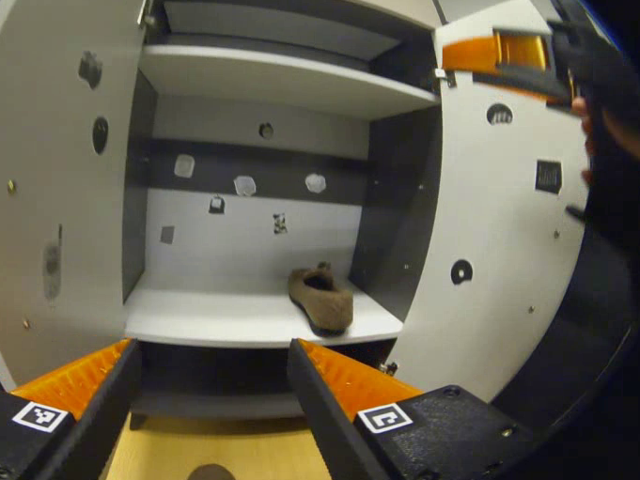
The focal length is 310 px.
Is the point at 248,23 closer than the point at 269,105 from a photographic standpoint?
Yes

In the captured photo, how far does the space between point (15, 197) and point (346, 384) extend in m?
0.195

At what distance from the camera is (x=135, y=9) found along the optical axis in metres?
0.185

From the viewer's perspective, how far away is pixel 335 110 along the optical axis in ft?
1.754

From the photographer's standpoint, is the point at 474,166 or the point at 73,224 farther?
the point at 474,166

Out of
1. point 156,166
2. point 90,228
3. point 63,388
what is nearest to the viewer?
point 63,388

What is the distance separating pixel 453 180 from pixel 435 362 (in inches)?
12.21

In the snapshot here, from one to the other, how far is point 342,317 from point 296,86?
0.403 m

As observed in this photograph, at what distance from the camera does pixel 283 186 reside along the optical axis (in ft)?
2.073

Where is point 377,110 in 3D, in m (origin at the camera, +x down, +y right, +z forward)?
(-0.262, 0.123, 0.509)

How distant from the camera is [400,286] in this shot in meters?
0.548

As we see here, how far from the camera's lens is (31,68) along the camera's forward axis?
0.252 ft

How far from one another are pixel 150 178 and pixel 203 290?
0.288 m

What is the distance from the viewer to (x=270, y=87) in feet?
1.323

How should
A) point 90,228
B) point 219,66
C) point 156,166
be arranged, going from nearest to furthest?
point 90,228 < point 219,66 < point 156,166

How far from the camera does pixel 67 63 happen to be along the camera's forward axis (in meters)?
0.111

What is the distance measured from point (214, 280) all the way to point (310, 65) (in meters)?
0.516

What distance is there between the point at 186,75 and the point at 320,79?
0.630 ft

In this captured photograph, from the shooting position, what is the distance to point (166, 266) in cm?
59.5

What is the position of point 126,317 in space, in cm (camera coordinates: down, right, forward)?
(15.2, -29.6, 39.4)

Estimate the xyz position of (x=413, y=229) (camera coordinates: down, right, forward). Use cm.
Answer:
(-1.7, 17.0, 52.7)

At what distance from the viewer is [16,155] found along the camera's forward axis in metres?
0.089

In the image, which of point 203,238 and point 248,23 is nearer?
point 248,23
